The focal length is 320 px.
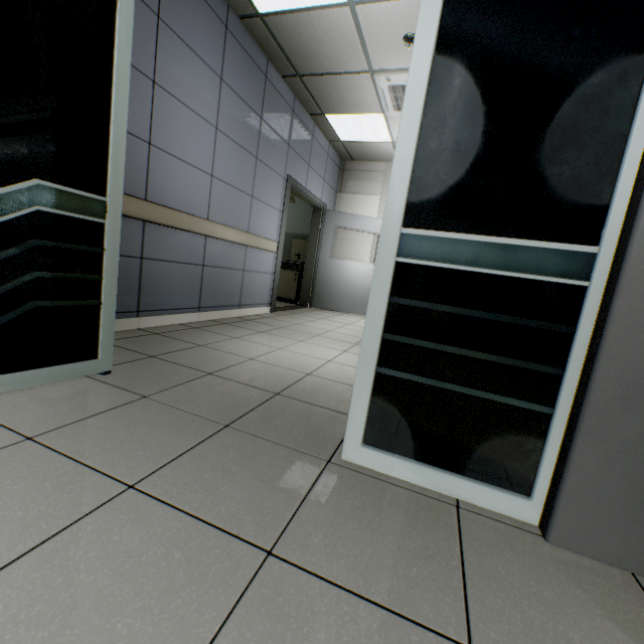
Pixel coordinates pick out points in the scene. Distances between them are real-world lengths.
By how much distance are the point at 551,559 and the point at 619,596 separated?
0.16 meters

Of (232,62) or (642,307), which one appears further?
(232,62)

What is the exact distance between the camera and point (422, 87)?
1135mm

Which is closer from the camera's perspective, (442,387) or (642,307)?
(642,307)

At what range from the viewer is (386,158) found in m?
6.64

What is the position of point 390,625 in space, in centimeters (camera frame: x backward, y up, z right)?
(-73, -68, 16)

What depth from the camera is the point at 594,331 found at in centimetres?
102

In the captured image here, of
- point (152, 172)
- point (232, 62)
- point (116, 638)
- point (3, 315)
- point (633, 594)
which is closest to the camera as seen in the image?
point (116, 638)

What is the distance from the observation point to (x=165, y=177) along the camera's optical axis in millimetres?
2975

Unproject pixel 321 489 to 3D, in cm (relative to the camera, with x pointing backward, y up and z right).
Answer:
(-115, -60, 0)

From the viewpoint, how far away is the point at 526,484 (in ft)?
3.80

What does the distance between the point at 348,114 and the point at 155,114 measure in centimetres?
337

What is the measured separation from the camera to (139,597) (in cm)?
70

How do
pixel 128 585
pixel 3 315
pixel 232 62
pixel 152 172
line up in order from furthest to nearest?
pixel 232 62 → pixel 152 172 → pixel 3 315 → pixel 128 585

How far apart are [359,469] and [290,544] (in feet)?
1.56

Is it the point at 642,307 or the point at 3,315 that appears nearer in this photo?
the point at 642,307

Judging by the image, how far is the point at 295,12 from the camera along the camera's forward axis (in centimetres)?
326

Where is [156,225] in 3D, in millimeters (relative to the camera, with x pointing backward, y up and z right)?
(-2982, 890, -1533)

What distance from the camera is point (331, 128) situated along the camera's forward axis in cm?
570

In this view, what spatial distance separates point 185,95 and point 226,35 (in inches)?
37.6

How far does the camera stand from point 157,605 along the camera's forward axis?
69 cm

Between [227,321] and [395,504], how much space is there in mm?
3268

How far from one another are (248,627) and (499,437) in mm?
970
